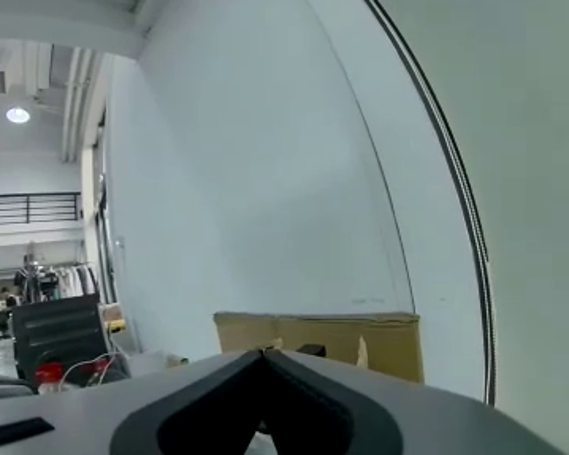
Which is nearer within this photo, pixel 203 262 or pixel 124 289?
pixel 203 262

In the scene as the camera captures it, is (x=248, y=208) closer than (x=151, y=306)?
Yes

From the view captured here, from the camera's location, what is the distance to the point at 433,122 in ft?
1.050

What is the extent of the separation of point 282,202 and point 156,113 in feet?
3.208

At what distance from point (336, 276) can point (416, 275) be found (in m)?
0.155

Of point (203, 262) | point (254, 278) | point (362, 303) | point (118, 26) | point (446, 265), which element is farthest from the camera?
point (118, 26)

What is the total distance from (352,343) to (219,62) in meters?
0.871

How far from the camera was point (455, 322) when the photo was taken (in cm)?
29.3

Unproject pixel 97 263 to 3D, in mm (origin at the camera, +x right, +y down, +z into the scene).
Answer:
(-3787, 749, 4049)

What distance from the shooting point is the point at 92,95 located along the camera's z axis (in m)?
3.419

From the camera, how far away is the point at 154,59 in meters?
1.099

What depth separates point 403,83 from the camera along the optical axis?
0.323 meters

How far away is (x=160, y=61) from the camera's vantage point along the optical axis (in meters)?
1.030

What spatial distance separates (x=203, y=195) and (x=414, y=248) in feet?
2.122

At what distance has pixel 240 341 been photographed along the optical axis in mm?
623

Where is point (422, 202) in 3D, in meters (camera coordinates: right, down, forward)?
(0.201, -0.037, 0.324)

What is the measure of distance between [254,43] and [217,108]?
0.225 metres

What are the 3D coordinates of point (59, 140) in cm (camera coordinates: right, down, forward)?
(-526.5, -207.4, 411.2)

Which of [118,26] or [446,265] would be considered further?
[118,26]

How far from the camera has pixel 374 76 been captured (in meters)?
0.352

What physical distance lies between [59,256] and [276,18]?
6284 millimetres

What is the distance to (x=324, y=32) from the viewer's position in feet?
1.436

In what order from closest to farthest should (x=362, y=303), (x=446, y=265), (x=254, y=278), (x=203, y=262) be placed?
(x=446, y=265), (x=362, y=303), (x=254, y=278), (x=203, y=262)
